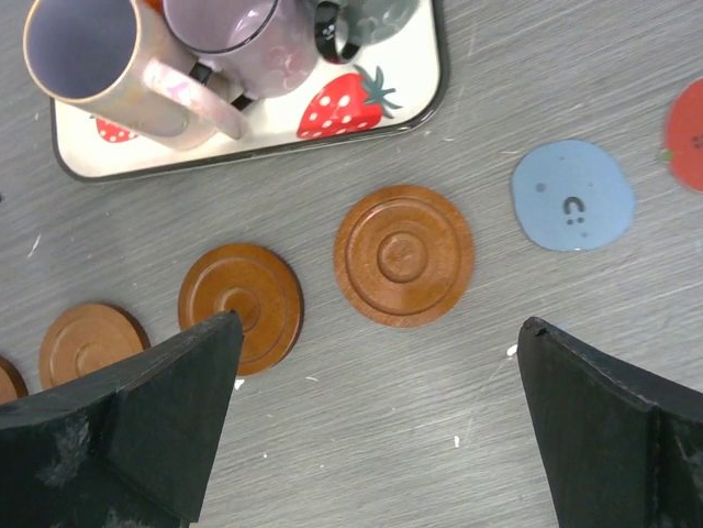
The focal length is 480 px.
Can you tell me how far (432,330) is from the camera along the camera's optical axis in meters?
0.37

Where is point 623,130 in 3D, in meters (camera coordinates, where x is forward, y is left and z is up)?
(0.336, -0.201, 0.099)

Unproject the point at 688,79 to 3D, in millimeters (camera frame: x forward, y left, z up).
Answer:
(326, -244, 134)

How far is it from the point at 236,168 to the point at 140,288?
5.43 inches

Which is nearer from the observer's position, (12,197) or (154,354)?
(154,354)

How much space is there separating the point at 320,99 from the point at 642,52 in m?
0.25

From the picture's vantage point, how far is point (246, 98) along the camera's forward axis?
0.39m

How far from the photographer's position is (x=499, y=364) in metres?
0.35

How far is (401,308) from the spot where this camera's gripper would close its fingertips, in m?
0.22

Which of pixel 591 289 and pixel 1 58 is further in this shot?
pixel 1 58

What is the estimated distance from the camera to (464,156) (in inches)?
14.41

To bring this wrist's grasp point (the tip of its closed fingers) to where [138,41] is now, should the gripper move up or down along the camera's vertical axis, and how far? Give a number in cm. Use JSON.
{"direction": "up", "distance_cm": 15.8}

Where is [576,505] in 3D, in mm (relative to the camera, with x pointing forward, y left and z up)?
(102, -50, -54)

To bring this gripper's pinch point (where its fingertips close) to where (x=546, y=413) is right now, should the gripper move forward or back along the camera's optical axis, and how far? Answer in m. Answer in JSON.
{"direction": "back", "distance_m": 0.028}

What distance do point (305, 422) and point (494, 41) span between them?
339 millimetres

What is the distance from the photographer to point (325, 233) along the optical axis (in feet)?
1.29

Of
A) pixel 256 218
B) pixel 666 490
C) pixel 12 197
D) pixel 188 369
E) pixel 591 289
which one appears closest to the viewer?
pixel 666 490

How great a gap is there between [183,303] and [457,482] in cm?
26.5

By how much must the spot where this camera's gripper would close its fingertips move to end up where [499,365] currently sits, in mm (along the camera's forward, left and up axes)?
(203, -104, -57)

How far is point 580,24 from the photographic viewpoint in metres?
0.35

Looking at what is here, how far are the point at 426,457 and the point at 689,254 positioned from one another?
0.24m

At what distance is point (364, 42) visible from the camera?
37.1 centimetres

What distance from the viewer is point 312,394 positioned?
389 mm

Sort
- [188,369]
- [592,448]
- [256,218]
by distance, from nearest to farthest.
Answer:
[592,448], [188,369], [256,218]

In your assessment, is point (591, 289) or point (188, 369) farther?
point (591, 289)

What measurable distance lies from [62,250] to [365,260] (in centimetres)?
29.1

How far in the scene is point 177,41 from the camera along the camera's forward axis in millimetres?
335
